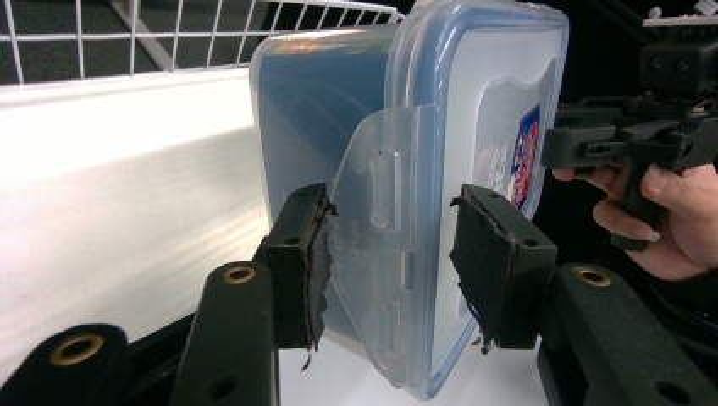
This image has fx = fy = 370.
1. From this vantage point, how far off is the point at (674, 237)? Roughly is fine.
Looks like 281 mm.
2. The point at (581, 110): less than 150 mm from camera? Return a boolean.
false
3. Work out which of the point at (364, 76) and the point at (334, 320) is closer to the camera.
It looks like the point at (364, 76) is nearer.
